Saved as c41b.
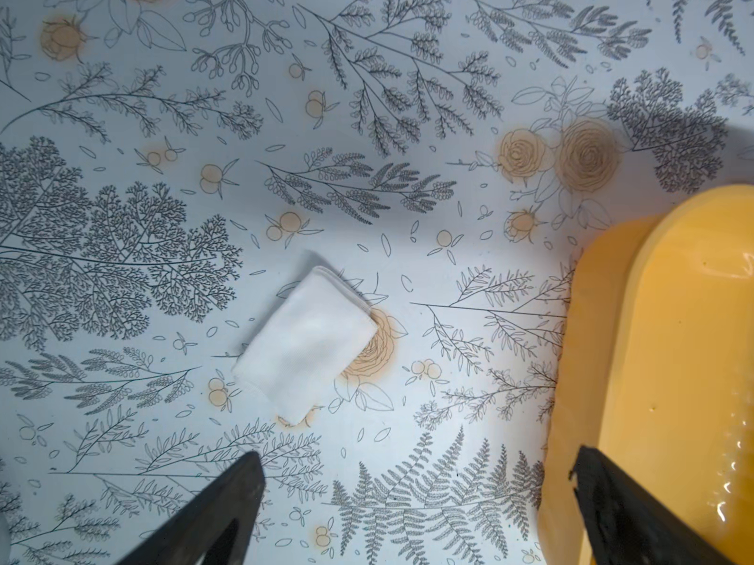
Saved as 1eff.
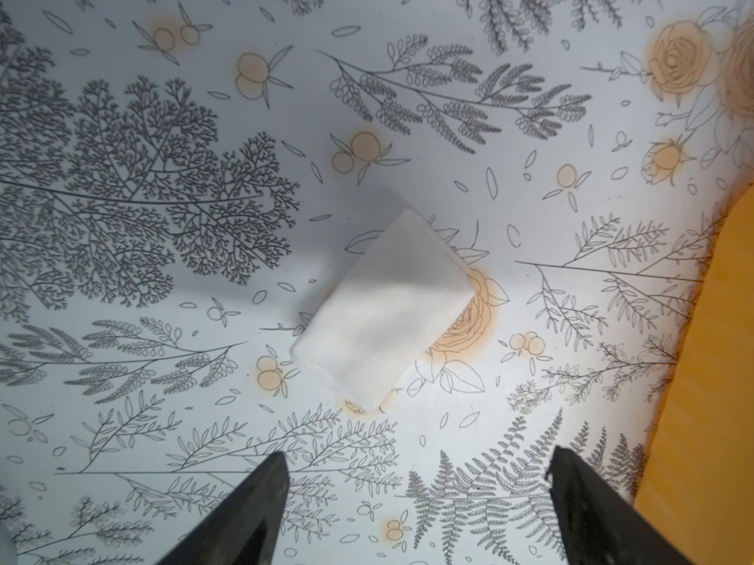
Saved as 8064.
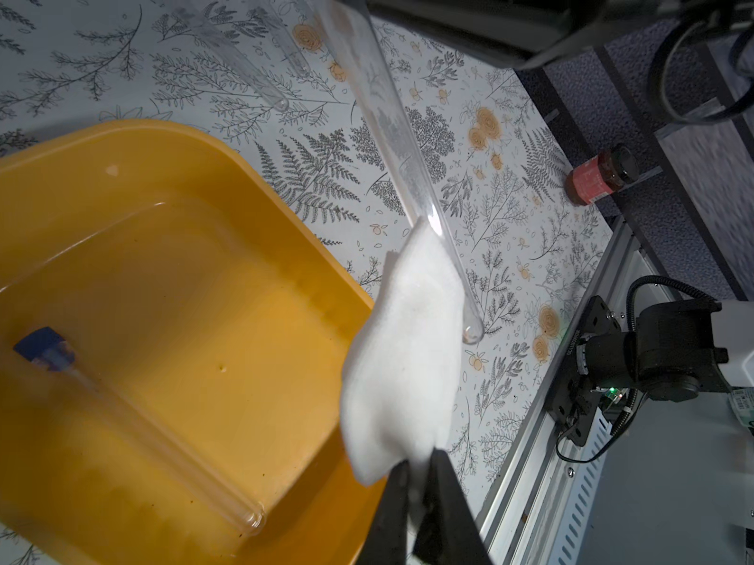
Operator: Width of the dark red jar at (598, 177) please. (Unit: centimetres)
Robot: Roughly 6 cm
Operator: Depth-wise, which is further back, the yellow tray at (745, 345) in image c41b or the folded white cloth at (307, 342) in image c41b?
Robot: The yellow tray
